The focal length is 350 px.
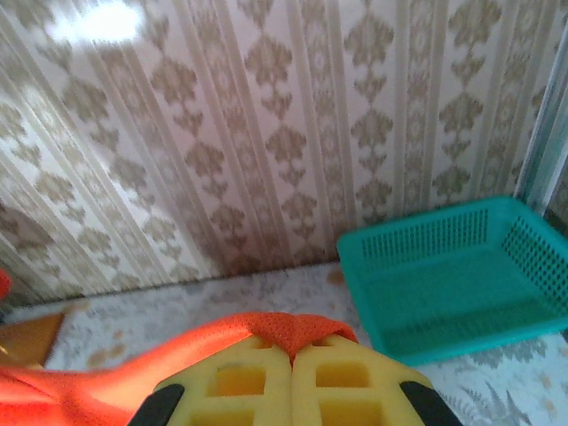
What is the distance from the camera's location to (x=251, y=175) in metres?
0.611

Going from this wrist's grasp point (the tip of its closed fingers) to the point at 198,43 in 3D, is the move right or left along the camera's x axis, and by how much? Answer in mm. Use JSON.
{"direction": "left", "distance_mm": 121}

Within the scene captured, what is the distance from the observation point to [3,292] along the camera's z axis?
0.604 meters

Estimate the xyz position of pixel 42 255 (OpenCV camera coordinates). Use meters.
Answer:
(-0.516, 0.089, 0.723)

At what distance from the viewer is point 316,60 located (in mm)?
488

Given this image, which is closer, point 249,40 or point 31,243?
point 249,40

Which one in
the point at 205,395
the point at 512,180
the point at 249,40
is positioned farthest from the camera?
the point at 512,180

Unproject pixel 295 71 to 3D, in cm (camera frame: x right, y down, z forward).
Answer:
(1.2, -20.3, 49.8)

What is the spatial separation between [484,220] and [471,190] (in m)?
0.068

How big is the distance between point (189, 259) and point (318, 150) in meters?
0.369

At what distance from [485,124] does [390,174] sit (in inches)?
6.58

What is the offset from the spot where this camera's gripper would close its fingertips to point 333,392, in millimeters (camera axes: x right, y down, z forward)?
(7, -4, -33)

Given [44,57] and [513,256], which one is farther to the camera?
[513,256]

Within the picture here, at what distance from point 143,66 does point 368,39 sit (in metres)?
0.317

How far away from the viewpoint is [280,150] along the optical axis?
58.0 centimetres

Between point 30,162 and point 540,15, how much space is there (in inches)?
31.52

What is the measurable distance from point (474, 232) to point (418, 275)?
14.0cm

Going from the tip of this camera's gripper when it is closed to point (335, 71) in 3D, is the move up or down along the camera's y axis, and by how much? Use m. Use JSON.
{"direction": "up", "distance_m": 0.239}

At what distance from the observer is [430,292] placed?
0.641 metres

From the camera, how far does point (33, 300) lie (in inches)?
32.20

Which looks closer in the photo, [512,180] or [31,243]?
[512,180]

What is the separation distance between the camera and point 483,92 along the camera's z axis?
20.61 inches

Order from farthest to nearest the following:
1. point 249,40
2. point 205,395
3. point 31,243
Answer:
point 31,243 > point 249,40 > point 205,395

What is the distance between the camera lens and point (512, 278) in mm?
629

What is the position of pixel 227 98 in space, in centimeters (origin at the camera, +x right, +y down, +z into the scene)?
(-8.9, -17.2, 51.9)

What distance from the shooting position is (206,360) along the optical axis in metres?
0.072

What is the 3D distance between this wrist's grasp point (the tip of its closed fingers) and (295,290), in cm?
62.8
